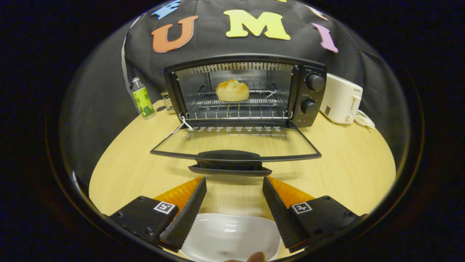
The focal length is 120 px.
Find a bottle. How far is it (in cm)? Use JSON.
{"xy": [142, 98], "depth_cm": 33.1}
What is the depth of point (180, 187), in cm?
10.7
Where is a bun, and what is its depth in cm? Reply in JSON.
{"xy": [232, 90], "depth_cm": 21.2}
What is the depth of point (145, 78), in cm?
49.6
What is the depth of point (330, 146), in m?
0.219
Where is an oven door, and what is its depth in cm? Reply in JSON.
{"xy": [236, 143], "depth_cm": 25.7}
